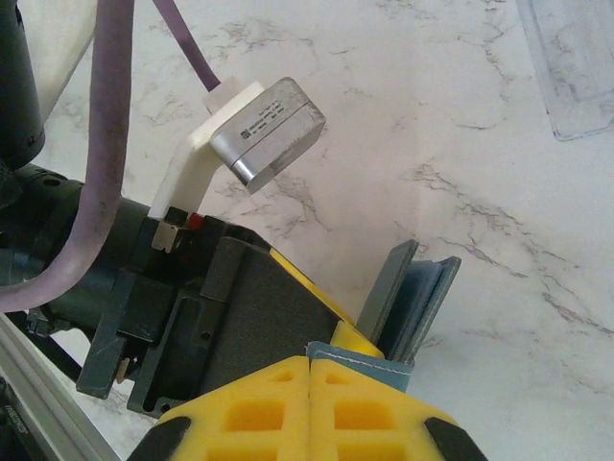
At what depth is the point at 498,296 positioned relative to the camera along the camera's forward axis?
7.33 inches

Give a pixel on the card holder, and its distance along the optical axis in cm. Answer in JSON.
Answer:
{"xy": [576, 67], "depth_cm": 20.4}

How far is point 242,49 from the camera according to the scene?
0.36 meters

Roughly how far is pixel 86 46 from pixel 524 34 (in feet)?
1.97

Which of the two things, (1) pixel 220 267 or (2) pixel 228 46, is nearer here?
(1) pixel 220 267

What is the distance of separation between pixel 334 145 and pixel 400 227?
0.267 feet

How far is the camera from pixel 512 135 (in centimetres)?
20.8

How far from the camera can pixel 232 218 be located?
292mm

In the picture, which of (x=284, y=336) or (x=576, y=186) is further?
(x=576, y=186)

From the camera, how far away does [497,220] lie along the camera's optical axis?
198 millimetres

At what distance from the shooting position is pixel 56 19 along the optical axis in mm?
535

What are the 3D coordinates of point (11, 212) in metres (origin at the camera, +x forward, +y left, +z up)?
(0.137, 0.108, 0.008)

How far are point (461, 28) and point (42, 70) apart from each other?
0.57 metres

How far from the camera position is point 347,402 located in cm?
7.0

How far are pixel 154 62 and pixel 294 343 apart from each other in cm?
42.6

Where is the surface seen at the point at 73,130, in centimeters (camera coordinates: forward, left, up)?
(47.9, 29.9, 13.2)

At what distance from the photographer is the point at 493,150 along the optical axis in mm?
211

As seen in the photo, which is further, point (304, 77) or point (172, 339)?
point (304, 77)
